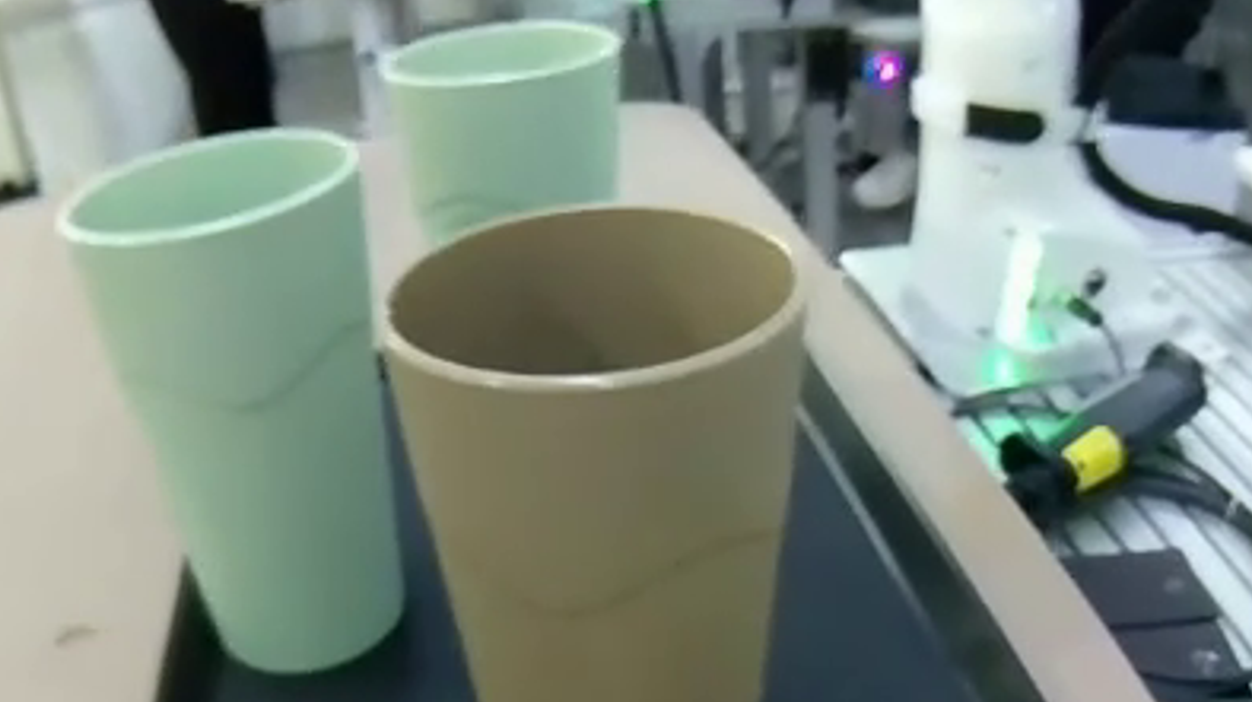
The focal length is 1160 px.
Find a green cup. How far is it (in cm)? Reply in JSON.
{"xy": [249, 395], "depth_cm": 31.2}
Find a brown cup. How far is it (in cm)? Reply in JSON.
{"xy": [598, 576], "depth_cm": 21.8}
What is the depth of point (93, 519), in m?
0.477
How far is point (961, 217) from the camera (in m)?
0.744
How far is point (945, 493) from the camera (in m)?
0.415
